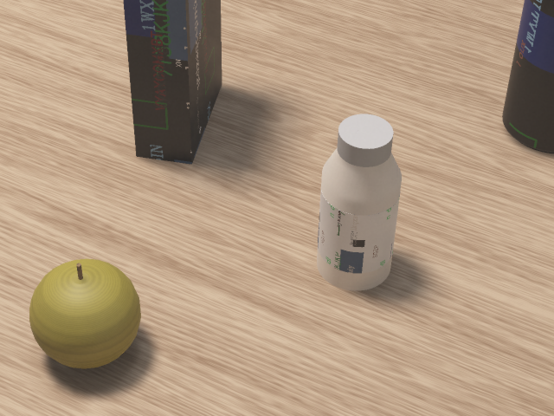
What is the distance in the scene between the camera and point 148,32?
0.70 m

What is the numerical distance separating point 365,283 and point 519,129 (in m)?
0.17

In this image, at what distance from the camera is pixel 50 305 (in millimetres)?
609

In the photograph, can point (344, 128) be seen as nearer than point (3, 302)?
Yes

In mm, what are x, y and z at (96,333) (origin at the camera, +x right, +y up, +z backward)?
(-94, -65, -608)

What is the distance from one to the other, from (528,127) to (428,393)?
225 mm

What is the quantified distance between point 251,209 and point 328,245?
0.08 meters

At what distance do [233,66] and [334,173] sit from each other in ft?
0.76

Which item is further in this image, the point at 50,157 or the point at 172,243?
the point at 50,157

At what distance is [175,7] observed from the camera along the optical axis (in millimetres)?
686

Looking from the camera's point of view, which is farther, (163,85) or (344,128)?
(163,85)

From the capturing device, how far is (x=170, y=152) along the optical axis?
76.4 cm

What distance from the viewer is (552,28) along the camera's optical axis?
28.29 inches

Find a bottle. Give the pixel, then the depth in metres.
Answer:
(358, 205), 0.642 metres

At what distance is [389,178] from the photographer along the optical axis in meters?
0.64

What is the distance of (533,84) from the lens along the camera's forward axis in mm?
752

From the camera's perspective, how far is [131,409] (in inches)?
24.50

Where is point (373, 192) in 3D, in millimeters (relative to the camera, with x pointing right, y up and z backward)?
(53, 8, -639)
